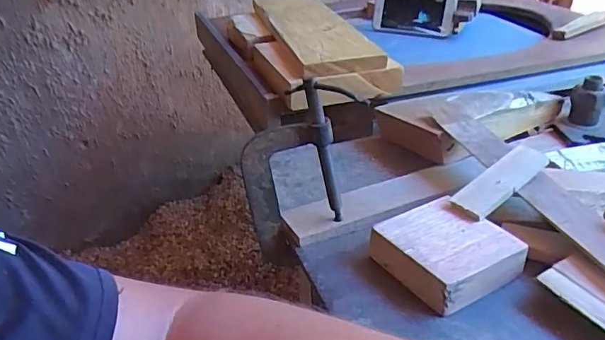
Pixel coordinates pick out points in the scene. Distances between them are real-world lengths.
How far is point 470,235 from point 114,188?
3.902 ft

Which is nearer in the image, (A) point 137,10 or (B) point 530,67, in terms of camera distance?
(B) point 530,67

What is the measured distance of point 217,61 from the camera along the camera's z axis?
0.898 metres

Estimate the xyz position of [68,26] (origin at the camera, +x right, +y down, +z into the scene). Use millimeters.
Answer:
(-532, -327, 1180)

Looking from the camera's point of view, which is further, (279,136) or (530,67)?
(530,67)

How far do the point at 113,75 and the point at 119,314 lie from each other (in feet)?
3.731

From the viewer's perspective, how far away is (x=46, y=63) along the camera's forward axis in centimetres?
119.6

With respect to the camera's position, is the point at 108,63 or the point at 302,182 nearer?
the point at 302,182

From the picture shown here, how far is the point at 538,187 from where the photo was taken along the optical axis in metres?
0.474

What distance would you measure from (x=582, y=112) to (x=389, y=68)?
23.3 centimetres

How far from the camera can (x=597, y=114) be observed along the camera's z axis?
604 mm

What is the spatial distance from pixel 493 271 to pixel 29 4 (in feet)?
3.703

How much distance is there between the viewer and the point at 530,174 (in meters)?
0.478

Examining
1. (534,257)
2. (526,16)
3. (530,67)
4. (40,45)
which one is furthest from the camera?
(40,45)

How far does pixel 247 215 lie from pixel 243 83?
68.9cm

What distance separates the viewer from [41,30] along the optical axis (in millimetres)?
1163

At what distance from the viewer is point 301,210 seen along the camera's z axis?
514 millimetres

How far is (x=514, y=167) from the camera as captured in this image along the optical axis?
18.91 inches

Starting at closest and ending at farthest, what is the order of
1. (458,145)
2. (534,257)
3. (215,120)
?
(534,257) → (458,145) → (215,120)

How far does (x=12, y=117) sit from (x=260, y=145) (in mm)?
1018

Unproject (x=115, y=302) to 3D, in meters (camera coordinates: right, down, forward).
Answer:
(-0.090, 0.064, 0.249)

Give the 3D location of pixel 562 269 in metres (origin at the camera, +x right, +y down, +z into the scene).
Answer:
(0.202, 0.078, 0.408)

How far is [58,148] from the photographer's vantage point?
51.74 inches
